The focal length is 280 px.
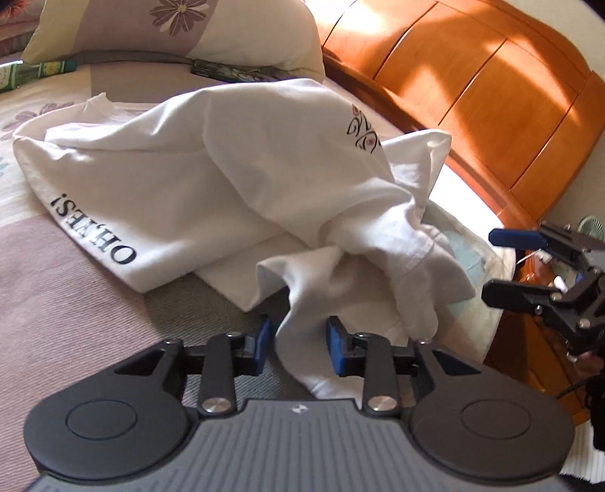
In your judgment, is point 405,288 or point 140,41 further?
point 140,41

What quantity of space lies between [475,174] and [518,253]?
0.228 metres

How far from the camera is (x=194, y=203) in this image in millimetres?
162

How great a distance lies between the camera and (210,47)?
0.400m

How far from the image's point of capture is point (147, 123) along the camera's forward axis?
0.452 feet

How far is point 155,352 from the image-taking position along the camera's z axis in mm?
84

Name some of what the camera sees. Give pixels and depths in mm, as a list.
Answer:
- crumpled white T-shirt [227, 170]: 153 mm

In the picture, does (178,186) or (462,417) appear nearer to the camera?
(462,417)

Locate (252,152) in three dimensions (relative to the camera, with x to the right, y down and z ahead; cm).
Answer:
(-2.7, -6.0, 15.5)

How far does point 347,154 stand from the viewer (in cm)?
19.8

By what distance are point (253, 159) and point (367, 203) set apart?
76mm

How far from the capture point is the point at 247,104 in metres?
0.141

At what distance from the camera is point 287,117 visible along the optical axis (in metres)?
0.161

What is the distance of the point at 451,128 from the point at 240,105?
70.1 cm

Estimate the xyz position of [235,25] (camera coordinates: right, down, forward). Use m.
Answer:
(-0.121, -0.436, 0.391)

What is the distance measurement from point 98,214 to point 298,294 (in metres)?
0.140

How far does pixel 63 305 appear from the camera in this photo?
110 mm
